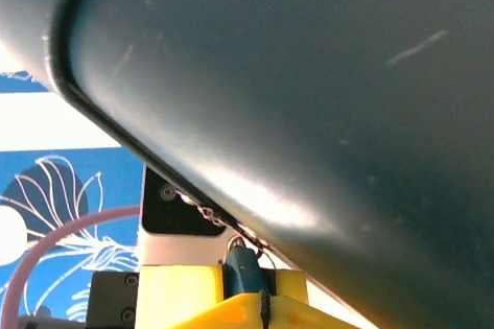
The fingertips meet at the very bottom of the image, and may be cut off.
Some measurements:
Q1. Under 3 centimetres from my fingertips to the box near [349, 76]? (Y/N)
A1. N

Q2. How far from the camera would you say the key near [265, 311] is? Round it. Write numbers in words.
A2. eight centimetres

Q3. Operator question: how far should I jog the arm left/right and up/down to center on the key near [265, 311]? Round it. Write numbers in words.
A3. zero centimetres left and one centimetre up

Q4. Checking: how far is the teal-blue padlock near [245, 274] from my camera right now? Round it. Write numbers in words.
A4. eleven centimetres

